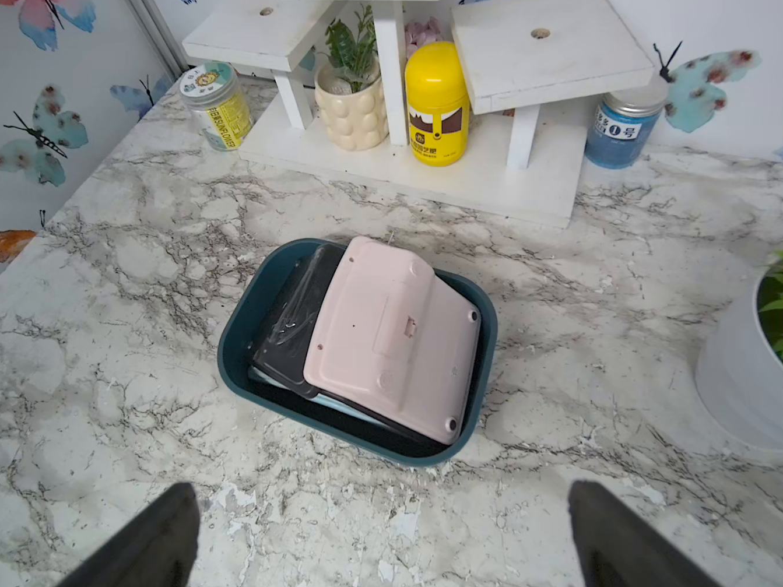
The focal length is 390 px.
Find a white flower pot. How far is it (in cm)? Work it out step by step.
Location: (354, 115)
Endpoints: (319, 110), (384, 102)
Size in pixels = √((384 − 319)² + (110 − 102)²) = 65 px
Real size ≈ 8.4 cm
Depth = focal length × real size / size in pixels = 390 × 8.4 / 65 = 50.4 cm
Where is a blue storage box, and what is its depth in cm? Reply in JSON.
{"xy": [233, 348], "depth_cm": 37.8}
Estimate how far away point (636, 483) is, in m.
0.326
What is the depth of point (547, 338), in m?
0.396
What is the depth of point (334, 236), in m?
0.497
